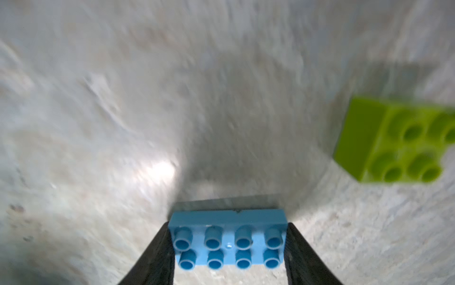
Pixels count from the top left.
Centering the tool tip on the light blue oblong brick at 227,236 calls for a sideways translation of 3 millimeters to the left.
The in-plane displacement between the gripper axis and the lime square brick at 393,140 amounts to 64 millimeters to the right and 59 millimeters up.
